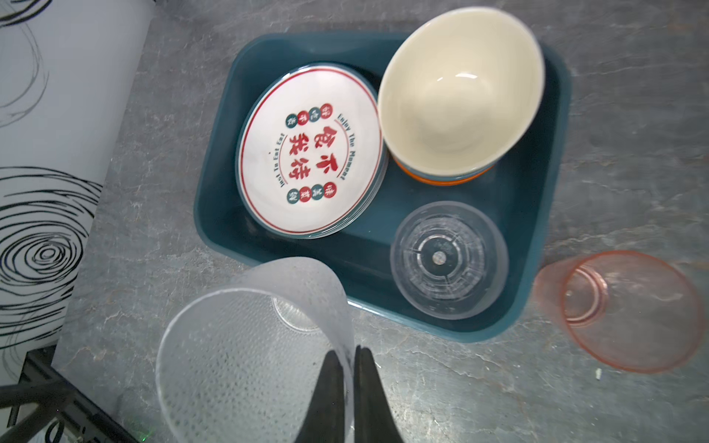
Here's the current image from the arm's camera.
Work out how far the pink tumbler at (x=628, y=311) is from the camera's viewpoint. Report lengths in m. Around 0.221m
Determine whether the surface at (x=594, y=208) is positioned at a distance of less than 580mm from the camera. Yes
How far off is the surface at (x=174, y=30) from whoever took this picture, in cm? Around 46.2cm
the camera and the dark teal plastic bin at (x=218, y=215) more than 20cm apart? Yes
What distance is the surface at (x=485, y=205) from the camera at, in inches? Around 10.4in
